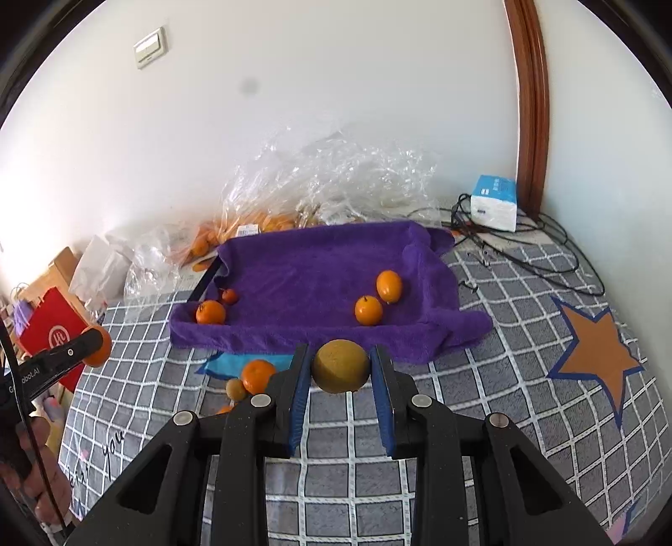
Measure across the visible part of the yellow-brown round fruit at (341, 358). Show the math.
Physical size ≈ 2.5 cm
Edge pixels: (341, 339), (341, 393)
Size in pixels = 393 - 339 = 54 px
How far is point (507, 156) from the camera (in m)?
0.458
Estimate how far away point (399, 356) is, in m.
0.251
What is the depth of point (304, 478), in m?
0.175
